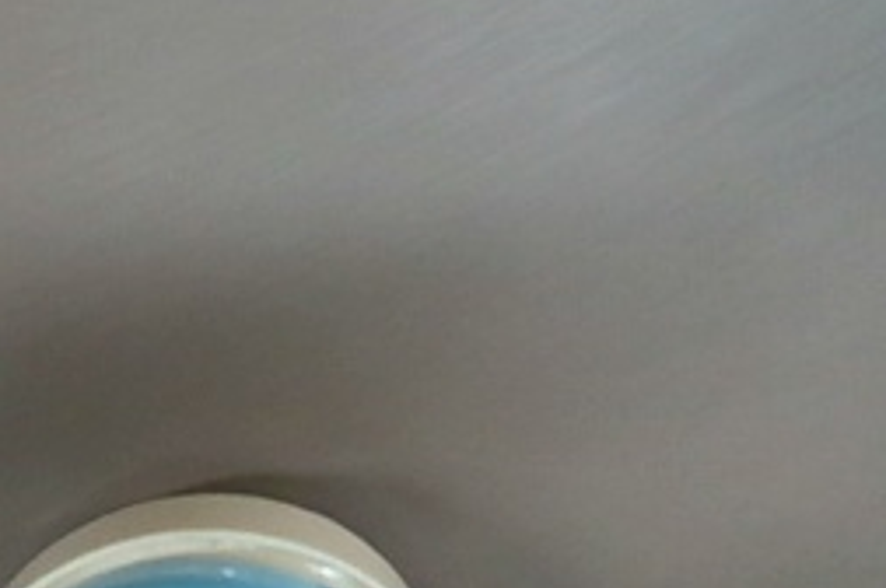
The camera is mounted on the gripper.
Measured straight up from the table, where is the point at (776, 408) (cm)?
Its height is 0.0 centimetres.
